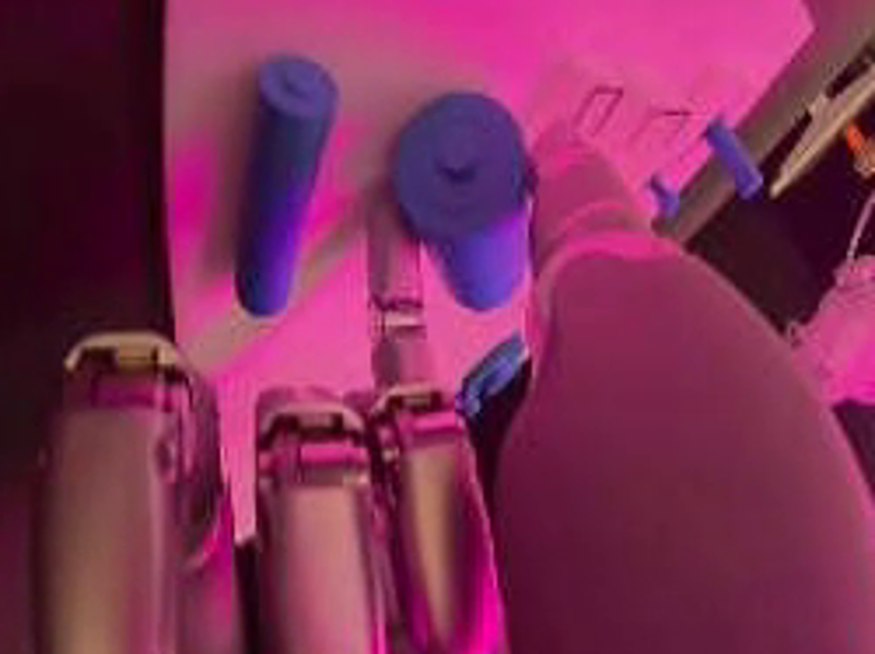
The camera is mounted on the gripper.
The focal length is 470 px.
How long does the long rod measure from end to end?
roughly 4.8cm
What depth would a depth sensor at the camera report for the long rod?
roughly 7.9cm
